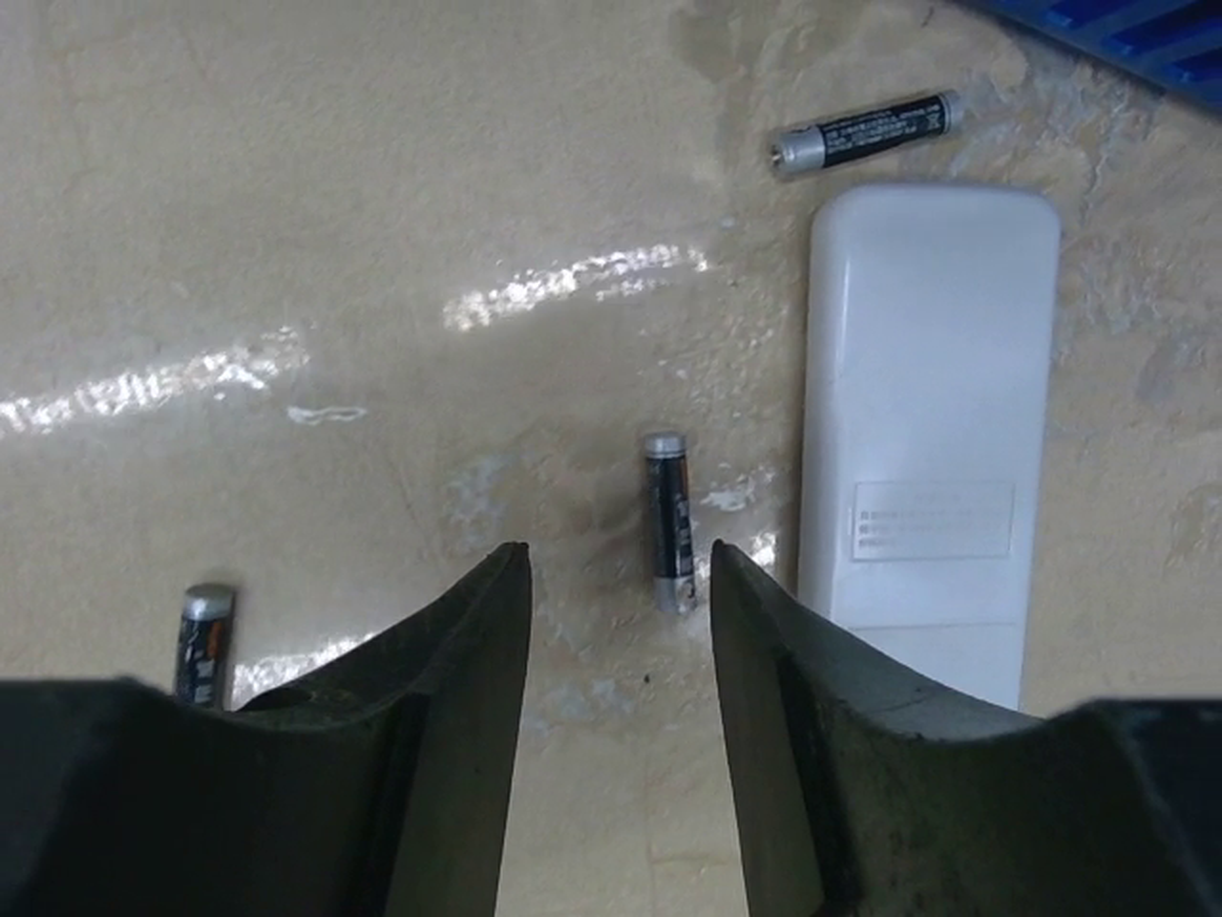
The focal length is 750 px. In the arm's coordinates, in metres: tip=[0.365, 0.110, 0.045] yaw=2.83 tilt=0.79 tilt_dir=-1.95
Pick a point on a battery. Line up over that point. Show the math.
Battery: at (663, 447)
Going straight down, the gripper lands at: (611, 532)
Gap right in the picture ≈ 0.011 m
Gap up in the picture ≈ 0.020 m
Picture right, in the arm's axes = (cos(yaw), sin(yaw)) = (cos(2.83), sin(2.83)) = (-0.952, 0.307)
Picture up, in the arm's axes = (-sin(yaw), cos(yaw)) = (-0.307, -0.952)
Move = gap right · picture right + gap up · picture up = 0.011 · (-0.952, 0.307) + 0.020 · (-0.307, -0.952) = (-0.017, -0.016) m
New position = tip + move = (0.365, 0.110) + (-0.017, -0.016) = (0.348, 0.094) m
Length of the move = √((-0.017)² + (-0.016)²) = 0.023 m
Lined up already (within 0.02 m)? 0.023 ≥ 0.02, so no
